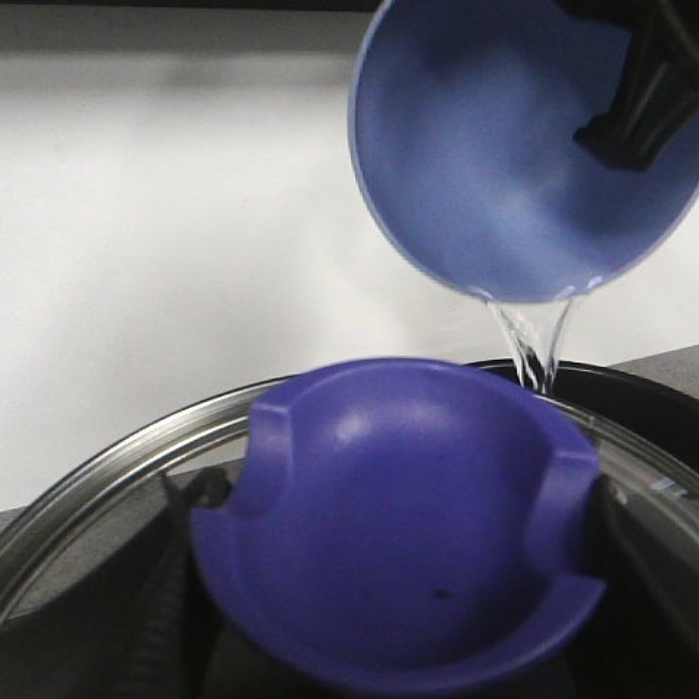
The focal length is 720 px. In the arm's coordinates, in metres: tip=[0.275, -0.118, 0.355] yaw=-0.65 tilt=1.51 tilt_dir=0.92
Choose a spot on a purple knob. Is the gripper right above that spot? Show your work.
Purple knob: pixel (399, 526)
Spot straight below the gripper: (397, 524)
Gap right in the picture ≈ 0.000 m
Gap up in the picture ≈ -0.005 m
Picture right, in the arm's axes = (cos(yaw), sin(yaw)) = (cos(-0.65), sin(-0.65)) = (0.796, -0.605)
Picture up, in the arm's axes = (-sin(yaw), cos(yaw)) = (0.605, 0.796)
Move = gap right × picture right + gap up × picture up = 0.000 × (0.796, -0.605) + (-0.005) × (0.605, 0.796) = (-0.003, -0.004) m
Target = tip + move = (0.275, -0.118) + (-0.003, -0.004) = (0.272, -0.122) m
Length of the move = √((-0.003)² + (-0.004)²) = 0.005 m
Lined up (within 0.02 m)? 0.005 < 0.02, so yes
